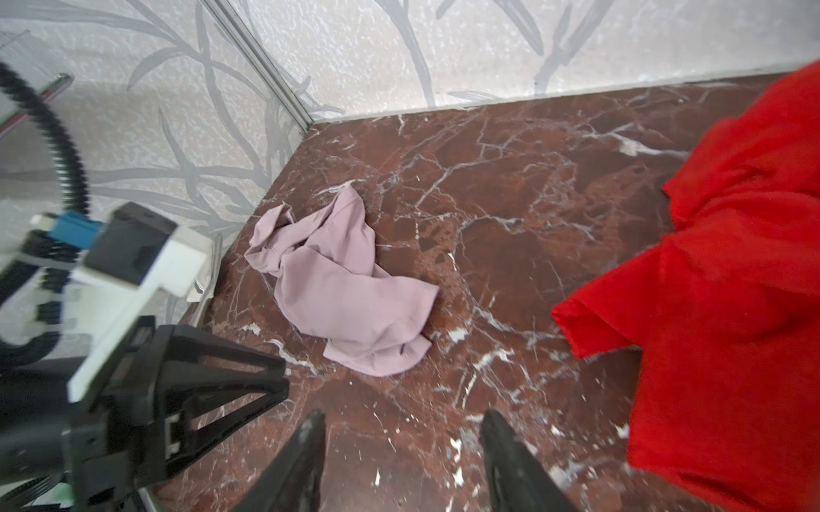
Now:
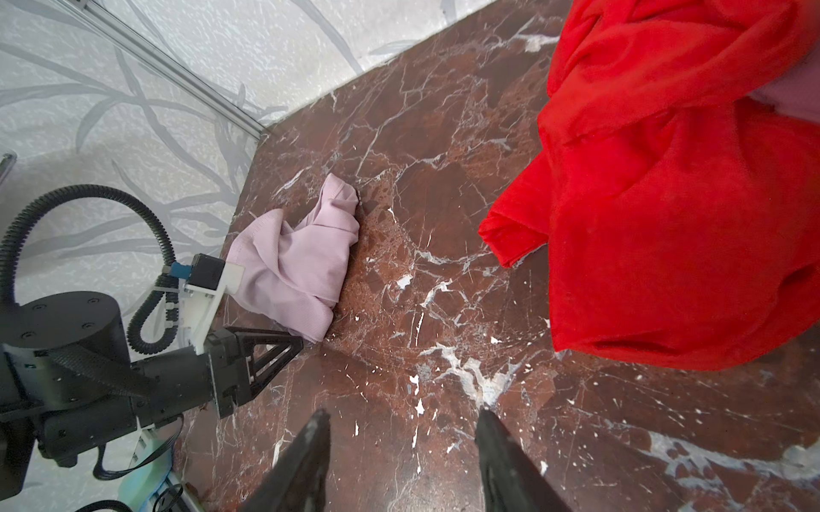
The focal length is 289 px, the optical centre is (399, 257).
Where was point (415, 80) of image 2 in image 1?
[496, 137]
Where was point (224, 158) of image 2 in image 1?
[266, 139]
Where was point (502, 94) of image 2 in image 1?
[590, 183]
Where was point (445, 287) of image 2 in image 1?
[504, 356]
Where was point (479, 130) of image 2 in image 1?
[562, 210]
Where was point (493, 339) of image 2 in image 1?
[555, 429]
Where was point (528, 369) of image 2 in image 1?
[592, 474]
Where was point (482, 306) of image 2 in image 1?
[545, 389]
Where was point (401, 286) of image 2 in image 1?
[453, 338]
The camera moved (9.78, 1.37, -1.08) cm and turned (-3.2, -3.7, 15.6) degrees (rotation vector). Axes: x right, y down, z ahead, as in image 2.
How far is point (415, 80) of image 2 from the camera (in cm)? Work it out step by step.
Same point in image 1: (496, 137)
Lens distortion: small, but non-square pixels can throw off triangulation
Depth ≈ 43.9 cm
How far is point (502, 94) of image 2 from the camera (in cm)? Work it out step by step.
Same point in image 1: (590, 183)
Lens distortion: small, but non-square pixels can throw off triangulation
Depth ≈ 33.4 cm
